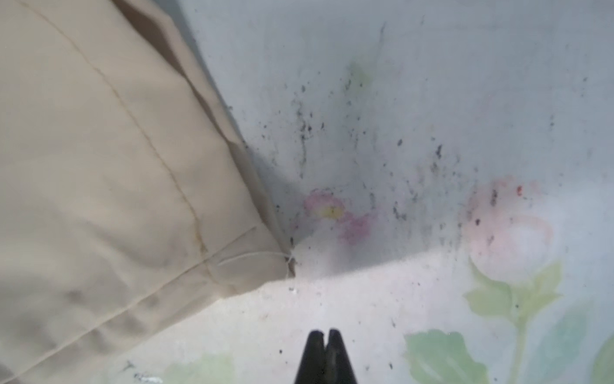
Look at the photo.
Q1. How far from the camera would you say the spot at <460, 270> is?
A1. around 0.115 metres

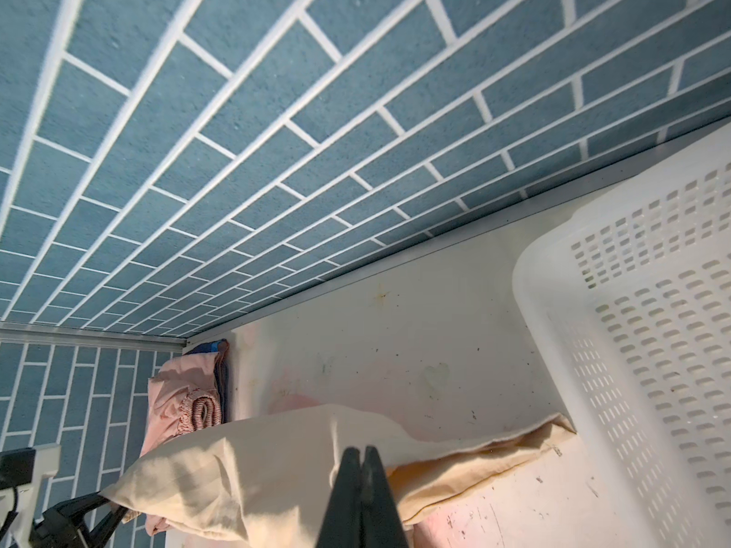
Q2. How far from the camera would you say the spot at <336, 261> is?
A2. around 0.491 metres

